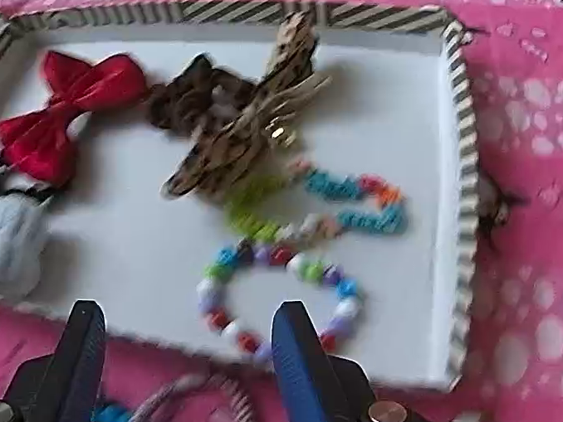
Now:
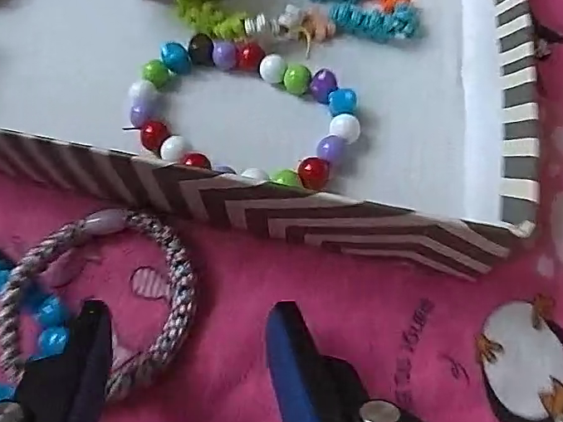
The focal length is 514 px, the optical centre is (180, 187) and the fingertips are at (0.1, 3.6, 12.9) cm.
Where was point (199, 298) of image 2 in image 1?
out of view
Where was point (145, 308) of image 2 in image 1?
out of view
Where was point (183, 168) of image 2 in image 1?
[243, 354]
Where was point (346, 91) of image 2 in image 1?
[349, 280]
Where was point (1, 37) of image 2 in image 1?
[90, 231]
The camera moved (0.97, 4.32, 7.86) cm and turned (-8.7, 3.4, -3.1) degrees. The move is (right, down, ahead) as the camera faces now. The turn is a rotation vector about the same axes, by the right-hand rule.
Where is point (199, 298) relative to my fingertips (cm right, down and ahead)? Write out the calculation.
Same point in image 1: out of view, so can't triangulate
Estimated depth ≈ 14.2 cm
Right of the camera = (x - centre x) · depth / focal length = (199 - 180) · 14.2 / 514 = 0.5 cm
Down from the camera = (y - centre y) · depth / focal length = (298 - 187) · 14.2 / 514 = 3.1 cm
Offset = (right, down, depth) - fingertips = (0.5, 3.1, 14.2) - (0.1, 3.6, 12.9) = (0.4, -0.5, 1.3) cm
Between the fingers? maybe
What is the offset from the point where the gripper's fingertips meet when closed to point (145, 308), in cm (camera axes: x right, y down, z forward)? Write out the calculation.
Same point in image 1: out of view, so can't triangulate
Estimated depth ≈ 14.4 cm
Right of the camera = (x - centre x) · depth / focal length = (145 - 180) · 14.4 / 514 = -1.0 cm
Down from the camera = (y - centre y) · depth / focal length = (308 - 187) · 14.4 / 514 = 3.4 cm
Offset = (right, down, depth) - fingertips = (-1.0, 3.4, 14.4) - (0.1, 3.6, 12.9) = (-1.1, -0.2, 1.5) cm
Between the fingers? maybe
